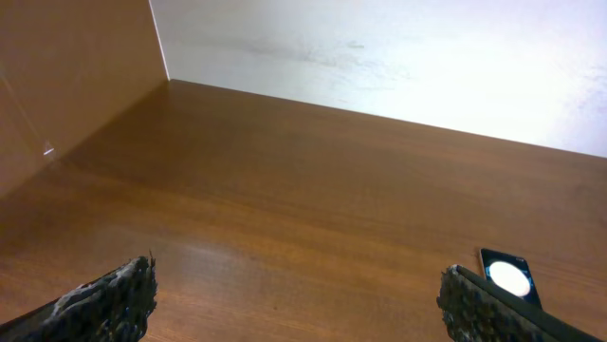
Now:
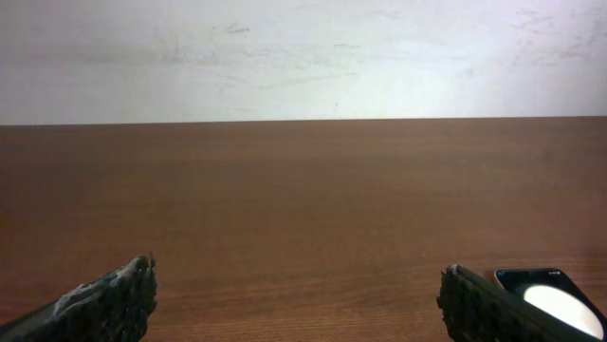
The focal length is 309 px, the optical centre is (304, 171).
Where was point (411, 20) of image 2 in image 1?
[492, 59]
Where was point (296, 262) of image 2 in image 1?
[362, 211]
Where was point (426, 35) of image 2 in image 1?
[502, 72]
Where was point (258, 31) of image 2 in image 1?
[369, 49]
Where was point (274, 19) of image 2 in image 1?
[383, 42]
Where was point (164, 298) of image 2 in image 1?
[290, 209]
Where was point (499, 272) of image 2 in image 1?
[482, 250]
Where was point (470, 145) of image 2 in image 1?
[513, 167]
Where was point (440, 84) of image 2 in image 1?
[506, 111]
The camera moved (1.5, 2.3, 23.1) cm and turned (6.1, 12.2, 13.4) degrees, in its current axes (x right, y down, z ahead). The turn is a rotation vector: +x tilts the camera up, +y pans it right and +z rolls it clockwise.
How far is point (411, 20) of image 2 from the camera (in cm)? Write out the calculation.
In image 1: (492, 59)
Lens distortion: small
Corrected for the turn = (492, 59) rotated by (-6.1, -12.2, -13.4) degrees = (384, 75)
Shift in y = 75 − 20 = 55 px
Pixels from centre = 75 − 171 = -96 px
Depth = (focal length × move down − pixels from centre × move ahead) ÷ shift = (309 × 2.3 − (-96) × 23.1) ÷ 55 = (710.7 − (-2217.6)) ÷ 55 = 2928.3 ÷ 55 = 53.2 cm
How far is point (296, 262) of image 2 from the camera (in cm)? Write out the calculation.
In image 1: (362, 211)
Lens distortion: small
Corrected for the turn = (362, 211) rotated by (-6.1, -12.2, -13.4) degrees = (308, 237)
Shift in y = 237 − 262 = -25 px
Pixels from centre = 237 − 171 = 66 px
Depth = (focal length × move down − pixels from centre × move ahead) ÷ shift = (309 × 2.3 − 66 × 23.1) ÷ (-25) = (710.7 − 1524.6) ÷ (-25) = -813.9 ÷ (-25) = 32.6 cm
